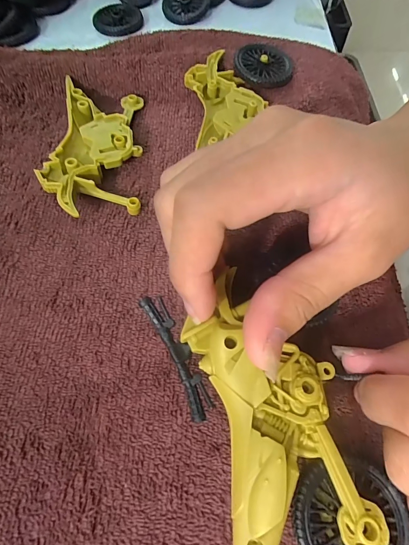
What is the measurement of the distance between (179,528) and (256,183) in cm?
11.8

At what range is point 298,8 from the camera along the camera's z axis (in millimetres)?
267

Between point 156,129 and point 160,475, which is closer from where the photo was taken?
point 160,475

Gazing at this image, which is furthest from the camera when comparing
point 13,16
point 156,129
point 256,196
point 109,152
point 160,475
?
point 13,16

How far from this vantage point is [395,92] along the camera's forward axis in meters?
1.699

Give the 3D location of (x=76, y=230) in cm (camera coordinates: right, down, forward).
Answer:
(-6.7, -2.2, 16.8)

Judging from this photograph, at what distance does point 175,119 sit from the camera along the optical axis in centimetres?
20.5

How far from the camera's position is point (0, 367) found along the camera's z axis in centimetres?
13.8

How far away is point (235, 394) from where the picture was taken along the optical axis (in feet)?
0.370

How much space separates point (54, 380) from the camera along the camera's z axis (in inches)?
5.31

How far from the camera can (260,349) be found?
0.327ft

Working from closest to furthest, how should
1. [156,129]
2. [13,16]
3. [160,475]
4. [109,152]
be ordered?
[160,475] → [109,152] → [156,129] → [13,16]

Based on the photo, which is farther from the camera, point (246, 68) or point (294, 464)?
point (246, 68)

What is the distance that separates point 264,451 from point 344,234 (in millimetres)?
76

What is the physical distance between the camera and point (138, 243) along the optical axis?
6.42 inches

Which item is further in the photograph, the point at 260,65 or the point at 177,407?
the point at 260,65

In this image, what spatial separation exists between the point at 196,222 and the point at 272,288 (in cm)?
3.4

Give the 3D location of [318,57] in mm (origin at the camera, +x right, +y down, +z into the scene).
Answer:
(79, -150, 226)

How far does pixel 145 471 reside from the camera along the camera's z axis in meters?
0.120

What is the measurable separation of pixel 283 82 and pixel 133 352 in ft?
0.623

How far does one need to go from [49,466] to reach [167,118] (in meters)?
0.194

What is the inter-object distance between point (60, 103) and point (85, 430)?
199 millimetres

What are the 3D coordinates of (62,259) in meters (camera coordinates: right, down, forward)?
(-0.071, -0.007, 0.161)
